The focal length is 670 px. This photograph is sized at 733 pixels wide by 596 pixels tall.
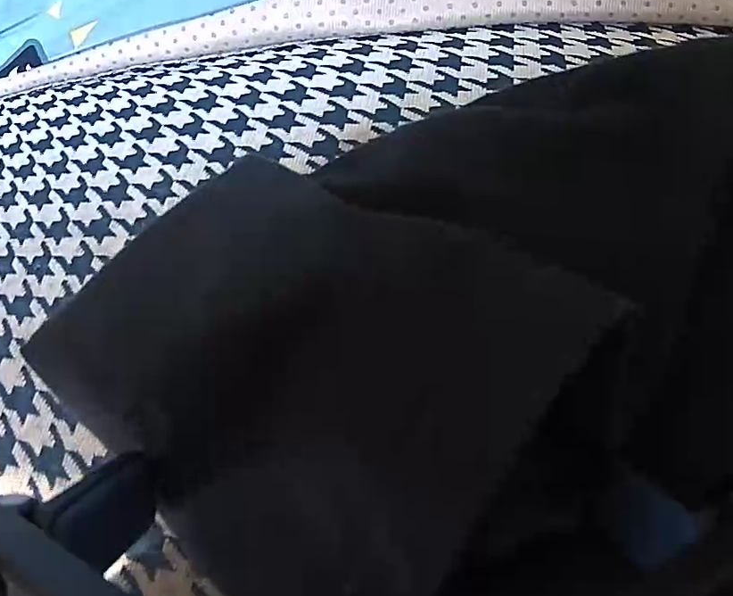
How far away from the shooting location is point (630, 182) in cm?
14.0

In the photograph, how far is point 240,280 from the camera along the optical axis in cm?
13.9

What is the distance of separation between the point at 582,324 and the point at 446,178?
0.056 m

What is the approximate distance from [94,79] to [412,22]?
0.211 m

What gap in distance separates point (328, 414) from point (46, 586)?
0.065 meters

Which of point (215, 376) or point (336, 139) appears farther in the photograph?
point (336, 139)

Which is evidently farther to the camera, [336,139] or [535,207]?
[336,139]

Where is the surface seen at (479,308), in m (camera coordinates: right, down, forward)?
(0.021, 0.002, 0.122)

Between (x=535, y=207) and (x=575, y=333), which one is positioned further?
(x=535, y=207)

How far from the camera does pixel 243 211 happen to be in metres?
0.150

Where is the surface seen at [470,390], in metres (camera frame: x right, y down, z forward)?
(0.018, 0.016, 0.116)

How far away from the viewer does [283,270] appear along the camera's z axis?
5.40 inches

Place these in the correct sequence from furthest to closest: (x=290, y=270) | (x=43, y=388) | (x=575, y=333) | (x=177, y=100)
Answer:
(x=177, y=100), (x=43, y=388), (x=290, y=270), (x=575, y=333)

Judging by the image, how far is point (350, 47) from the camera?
352mm

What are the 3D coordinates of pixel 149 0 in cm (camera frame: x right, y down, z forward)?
(-13.4, -18.4, 36.7)

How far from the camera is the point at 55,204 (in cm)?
30.7

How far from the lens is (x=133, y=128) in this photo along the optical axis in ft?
1.102

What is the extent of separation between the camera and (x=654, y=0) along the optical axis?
31.0 centimetres

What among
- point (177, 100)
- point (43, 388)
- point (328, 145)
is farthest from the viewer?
point (177, 100)

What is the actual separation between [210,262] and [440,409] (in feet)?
0.202

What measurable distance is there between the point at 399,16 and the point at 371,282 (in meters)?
0.264

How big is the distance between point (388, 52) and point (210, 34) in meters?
0.112

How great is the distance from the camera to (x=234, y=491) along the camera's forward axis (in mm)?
126
